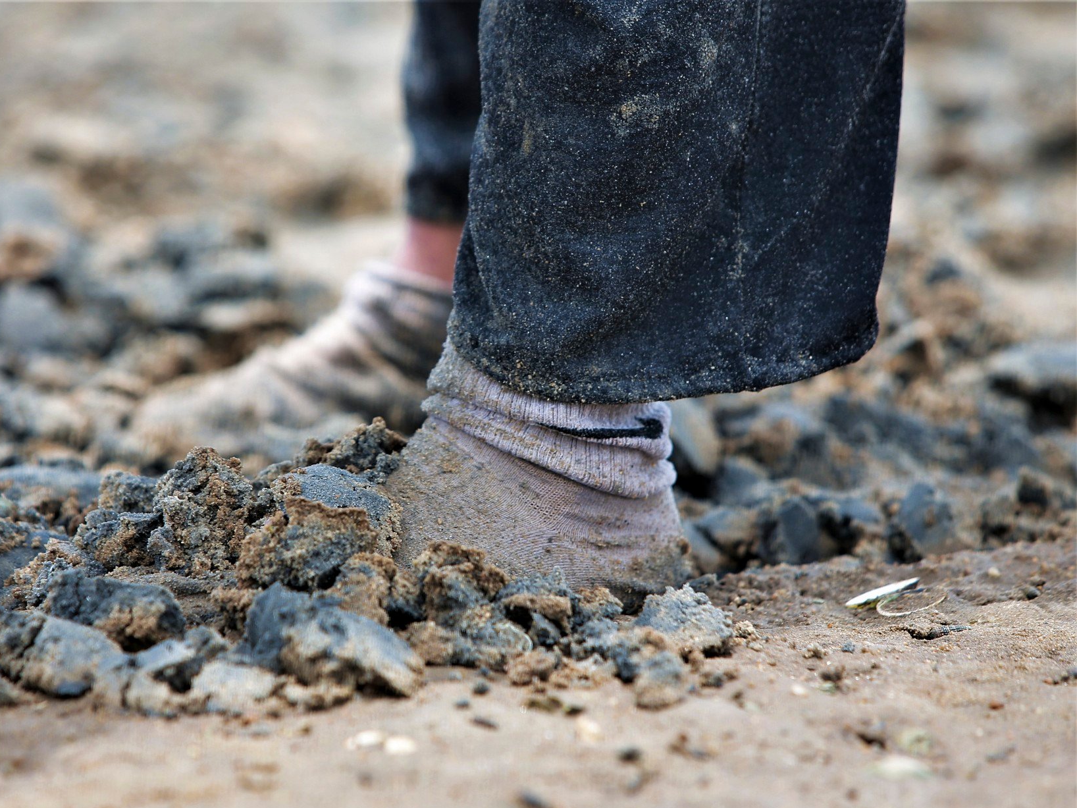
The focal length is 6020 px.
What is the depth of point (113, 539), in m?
2.335
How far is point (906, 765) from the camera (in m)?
2.219
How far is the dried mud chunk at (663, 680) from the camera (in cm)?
225.9
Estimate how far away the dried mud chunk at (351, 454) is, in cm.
237.3
